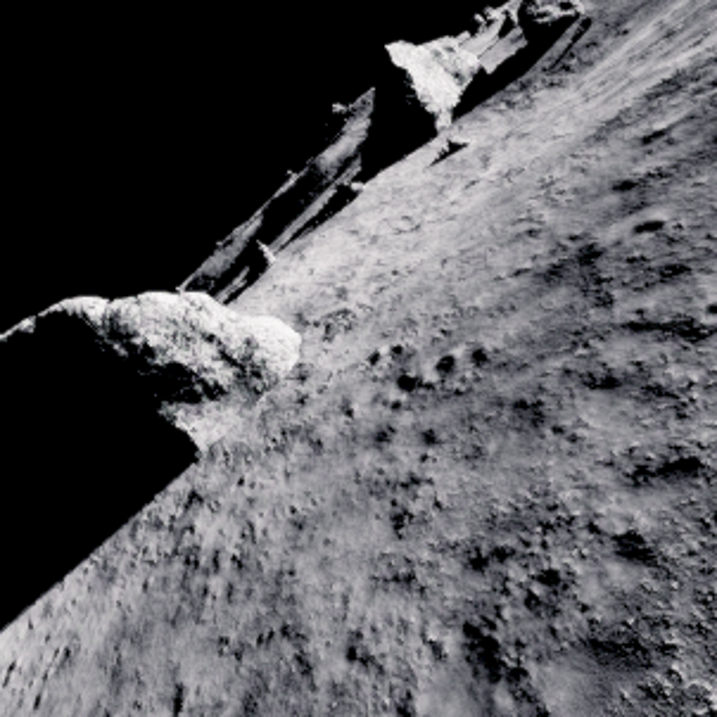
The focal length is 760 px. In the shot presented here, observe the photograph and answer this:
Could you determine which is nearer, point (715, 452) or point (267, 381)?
point (715, 452)

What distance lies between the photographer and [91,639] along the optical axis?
16.8 m

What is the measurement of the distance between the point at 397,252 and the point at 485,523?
19.2 metres

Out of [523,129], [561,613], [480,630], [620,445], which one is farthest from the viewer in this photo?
[523,129]

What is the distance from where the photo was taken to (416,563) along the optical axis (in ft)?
33.6

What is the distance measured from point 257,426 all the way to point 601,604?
1463 cm

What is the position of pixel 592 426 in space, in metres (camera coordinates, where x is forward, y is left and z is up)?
(9.55, -3.02, -0.87)

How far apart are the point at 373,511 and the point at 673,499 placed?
5.77m

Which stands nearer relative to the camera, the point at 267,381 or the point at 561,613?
the point at 561,613

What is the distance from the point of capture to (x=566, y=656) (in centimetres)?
702

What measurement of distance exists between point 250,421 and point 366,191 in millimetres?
33087

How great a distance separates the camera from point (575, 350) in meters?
11.4

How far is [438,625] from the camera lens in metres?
8.91

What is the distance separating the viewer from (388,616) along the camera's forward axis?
32.2 feet

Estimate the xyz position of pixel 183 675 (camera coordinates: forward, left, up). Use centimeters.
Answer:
(1268, 284, -525)

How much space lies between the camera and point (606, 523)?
26.1 ft

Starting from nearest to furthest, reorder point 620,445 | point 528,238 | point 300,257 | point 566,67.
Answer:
point 620,445 → point 528,238 → point 300,257 → point 566,67

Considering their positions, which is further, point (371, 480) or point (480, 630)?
point (371, 480)

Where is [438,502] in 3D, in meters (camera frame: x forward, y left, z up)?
(11.08, -1.20, -2.12)

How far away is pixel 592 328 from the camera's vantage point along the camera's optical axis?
1154 centimetres

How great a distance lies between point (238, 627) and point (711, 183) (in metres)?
10.7

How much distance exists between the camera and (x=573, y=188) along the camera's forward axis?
18.0 meters

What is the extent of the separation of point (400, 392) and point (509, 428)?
4.64m
